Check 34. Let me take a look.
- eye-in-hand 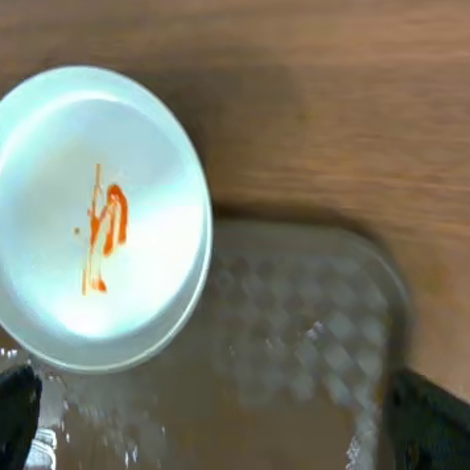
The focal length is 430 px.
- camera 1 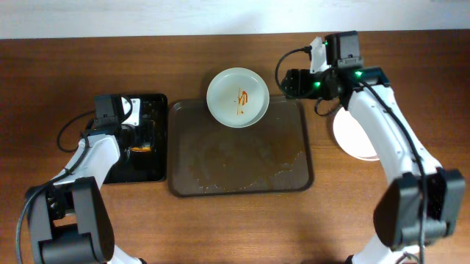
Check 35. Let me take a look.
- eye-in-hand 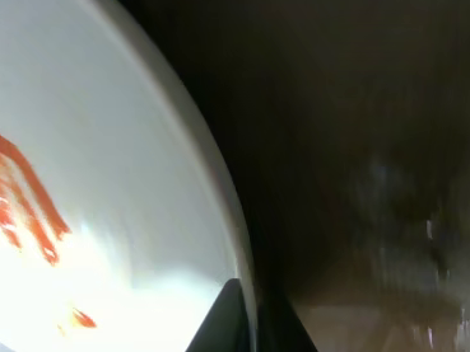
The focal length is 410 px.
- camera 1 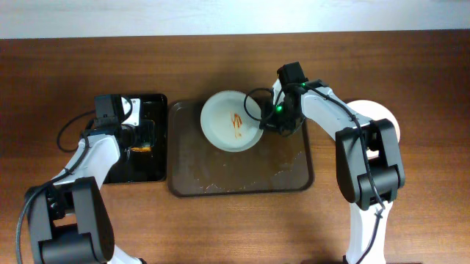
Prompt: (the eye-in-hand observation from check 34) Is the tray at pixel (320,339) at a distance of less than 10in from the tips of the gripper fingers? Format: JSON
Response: {"estimate": true}

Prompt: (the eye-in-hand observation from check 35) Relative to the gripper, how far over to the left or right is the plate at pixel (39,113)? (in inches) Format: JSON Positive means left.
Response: {"left_in": 2.3}

